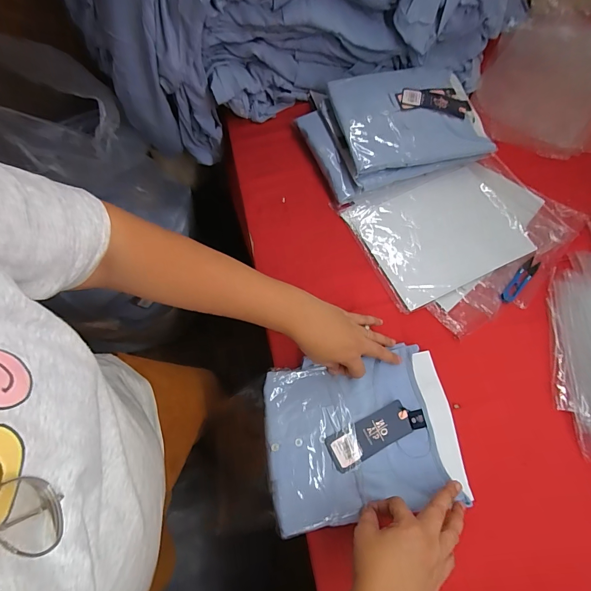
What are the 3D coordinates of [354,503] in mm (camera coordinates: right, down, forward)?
(78, 272, 447)

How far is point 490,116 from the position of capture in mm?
718

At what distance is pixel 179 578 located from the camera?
958mm

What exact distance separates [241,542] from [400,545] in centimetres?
85.3

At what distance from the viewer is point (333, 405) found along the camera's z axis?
48.7 cm

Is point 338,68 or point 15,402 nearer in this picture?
point 15,402

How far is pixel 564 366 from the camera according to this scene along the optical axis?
1.676 ft

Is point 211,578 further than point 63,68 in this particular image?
Yes

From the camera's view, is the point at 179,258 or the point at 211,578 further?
the point at 211,578

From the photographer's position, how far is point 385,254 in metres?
0.60

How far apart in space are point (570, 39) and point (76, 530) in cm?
119.9

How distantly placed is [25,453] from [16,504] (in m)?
0.03

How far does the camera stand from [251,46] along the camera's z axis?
2.056 feet

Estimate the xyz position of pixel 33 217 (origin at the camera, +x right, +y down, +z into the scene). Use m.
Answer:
(-0.191, -0.057, 0.249)

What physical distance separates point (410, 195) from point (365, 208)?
0.289 feet

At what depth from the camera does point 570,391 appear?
0.49 meters

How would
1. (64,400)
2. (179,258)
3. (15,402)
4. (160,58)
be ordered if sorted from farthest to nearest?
(160,58)
(179,258)
(64,400)
(15,402)

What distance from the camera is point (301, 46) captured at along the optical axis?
2.107 ft

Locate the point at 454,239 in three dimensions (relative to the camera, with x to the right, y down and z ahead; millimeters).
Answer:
(280, -99, 604)

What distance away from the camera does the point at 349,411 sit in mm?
482

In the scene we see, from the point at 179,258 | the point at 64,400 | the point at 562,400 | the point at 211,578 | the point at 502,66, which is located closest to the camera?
the point at 64,400

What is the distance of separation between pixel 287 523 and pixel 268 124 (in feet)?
2.34

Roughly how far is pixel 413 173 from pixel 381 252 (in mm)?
163
